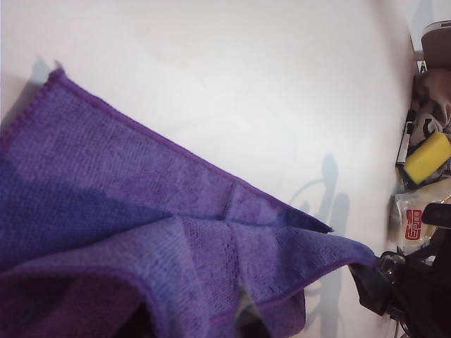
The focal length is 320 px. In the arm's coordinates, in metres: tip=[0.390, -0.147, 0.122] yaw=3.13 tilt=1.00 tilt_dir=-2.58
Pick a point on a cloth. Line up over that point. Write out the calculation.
Cloth: pixel (162, 232)
Where the gripper would land: (99, 259)
Gap right in the picture ≈ 0.040 m
Gap up in the picture ≈ 0.002 m
Picture right, in the arm's axes = (cos(yaw), sin(yaw)) = (cos(3.13), sin(3.13)) = (-1.000, 0.012)
Picture up, in the arm's axes = (-sin(yaw), cos(yaw)) = (-0.012, -1.000)
Move = gap right * picture right + gap up * picture up = 0.040 * (-1.000, 0.012) + 0.002 * (-0.012, -1.000) = (-0.040, -0.002) m
New position = tip + move = (0.390, -0.147) + (-0.040, -0.002) = (0.350, -0.149) m
Length of the move = sqrt((-0.040)^2 + (-0.002)^2) = 0.040 m
Lined up to begin with (within 0.02 m)? 0.040 >= 0.02, so no
